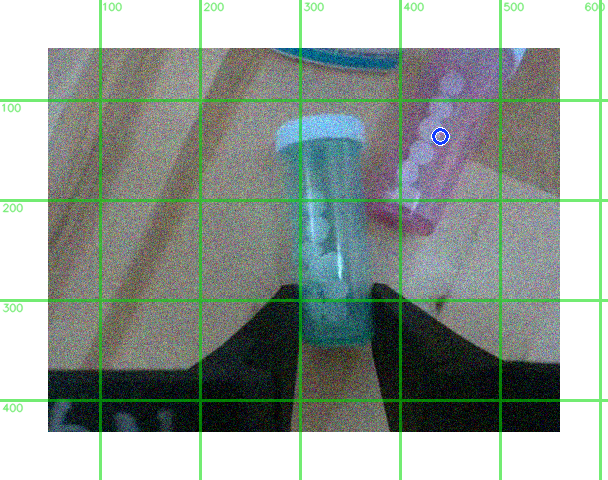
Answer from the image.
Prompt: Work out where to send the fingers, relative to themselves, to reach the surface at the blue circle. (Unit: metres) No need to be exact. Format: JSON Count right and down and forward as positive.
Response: {"right_m": 0.04, "down_m": -0.05, "forward_m": 0.02}

